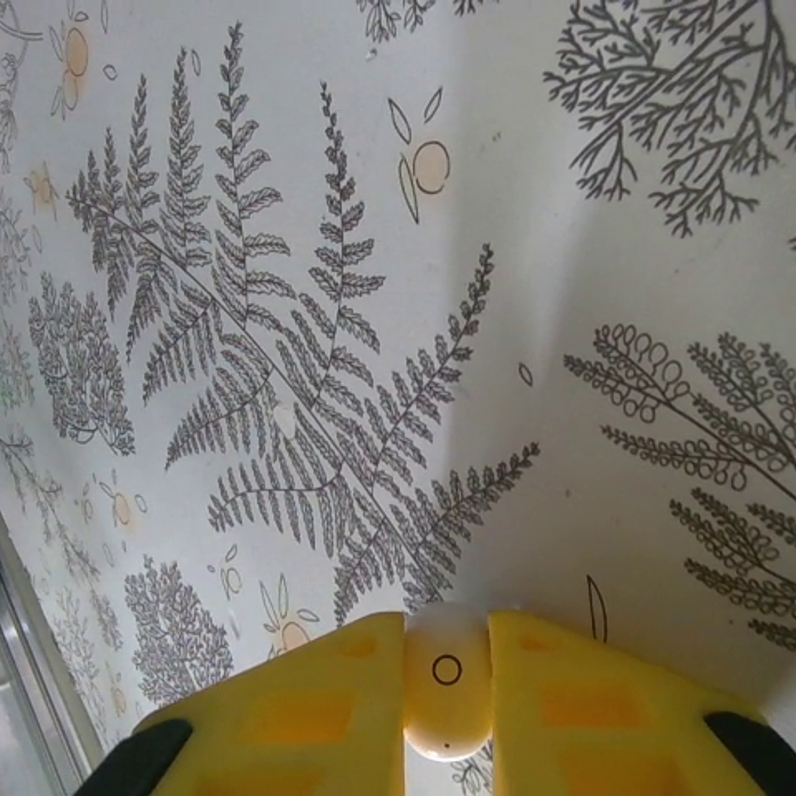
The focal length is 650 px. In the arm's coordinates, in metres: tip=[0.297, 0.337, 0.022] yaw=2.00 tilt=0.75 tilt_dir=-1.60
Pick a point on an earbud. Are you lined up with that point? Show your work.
Earbud: pixel (448, 705)
Spot straight below the gripper: (445, 644)
Offset right in the picture ≈ 0.004 m
Offset up in the picture ≈ -0.006 m
Picture right, in the arm's axes = (cos(yaw), sin(yaw)) = (cos(2.00), sin(2.00)) = (-0.416, 0.909)
Picture up, in the arm's axes = (-sin(yaw), cos(yaw)) = (-0.909, -0.416)
Move = offset right × picture right + offset up × picture up = 0.004 × (-0.416, 0.909) + (-0.006) × (-0.909, -0.416) = (0.004, 0.006) m
Goal = tip + move = (0.297, 0.337) + (0.004, 0.006) = (0.301, 0.343) m
Length of the move = √(0.004² + 0.006²) = 0.007 m
Lined up (within 0.02 m)? 0.007 < 0.02, so yes
